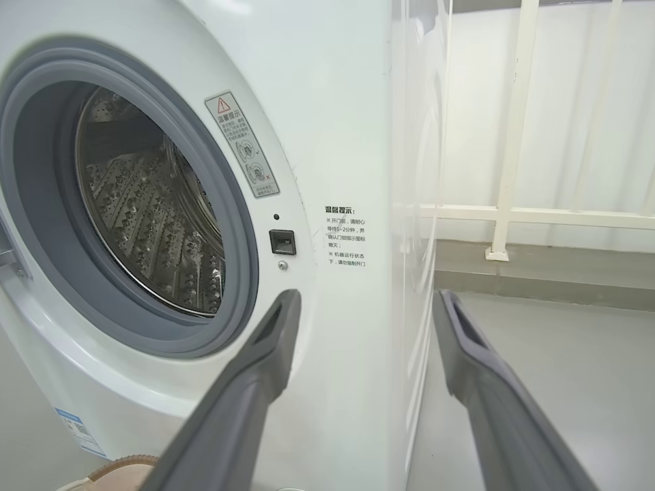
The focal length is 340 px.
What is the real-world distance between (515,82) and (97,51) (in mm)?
898

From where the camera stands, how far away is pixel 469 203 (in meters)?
1.042

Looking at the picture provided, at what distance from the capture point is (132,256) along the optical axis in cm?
53.0

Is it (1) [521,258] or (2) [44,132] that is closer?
(2) [44,132]

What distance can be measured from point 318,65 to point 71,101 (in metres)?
0.321

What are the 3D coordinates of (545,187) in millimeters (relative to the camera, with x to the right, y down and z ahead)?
(662, -176, 965)

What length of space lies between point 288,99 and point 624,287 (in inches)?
42.85

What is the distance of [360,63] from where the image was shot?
19.0 centimetres

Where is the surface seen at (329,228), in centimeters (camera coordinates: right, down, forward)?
(0.1, -1.3, 24.1)

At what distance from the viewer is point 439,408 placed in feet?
2.054

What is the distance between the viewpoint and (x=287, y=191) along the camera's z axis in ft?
0.858

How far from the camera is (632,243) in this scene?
0.973m

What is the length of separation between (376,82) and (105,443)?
0.659m

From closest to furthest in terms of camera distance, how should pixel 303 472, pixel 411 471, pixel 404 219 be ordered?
pixel 404 219
pixel 303 472
pixel 411 471

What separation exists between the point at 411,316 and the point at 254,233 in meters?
0.170

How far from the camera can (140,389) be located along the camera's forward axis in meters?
0.458

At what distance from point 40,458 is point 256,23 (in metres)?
0.841

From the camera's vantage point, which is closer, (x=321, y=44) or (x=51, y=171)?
(x=321, y=44)

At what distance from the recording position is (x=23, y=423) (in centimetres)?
71.8

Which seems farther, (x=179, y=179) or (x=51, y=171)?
(x=179, y=179)

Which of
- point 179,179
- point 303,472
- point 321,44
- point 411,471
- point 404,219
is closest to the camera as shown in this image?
point 321,44

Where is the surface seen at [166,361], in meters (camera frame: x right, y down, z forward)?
(-0.194, 0.140, 0.420)

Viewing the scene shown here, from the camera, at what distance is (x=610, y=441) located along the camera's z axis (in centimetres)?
52.3
